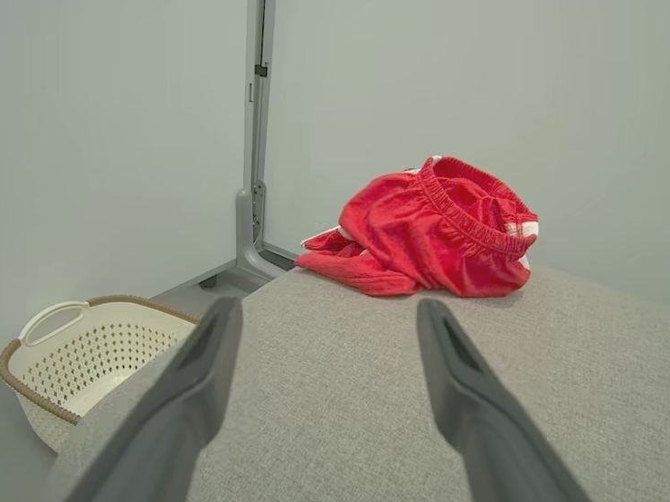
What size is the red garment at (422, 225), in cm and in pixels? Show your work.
True size ≈ 18.4 cm
Opposite edges: (340, 225), (537, 227)
Size in pixels = √((537 - 340)² + (227 - 225)²) = 197 px
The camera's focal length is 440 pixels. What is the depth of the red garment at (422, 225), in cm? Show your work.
Depth = focal length · true size / size in pixels = 440 · 18.4 / 197 = 41.1 cm
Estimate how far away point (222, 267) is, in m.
1.041
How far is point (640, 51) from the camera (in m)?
0.634
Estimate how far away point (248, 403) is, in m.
0.291
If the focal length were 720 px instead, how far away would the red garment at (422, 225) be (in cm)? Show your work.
Depth = focal length · true size / size in pixels = 720 · 18.4 / 197 = 67.2 cm
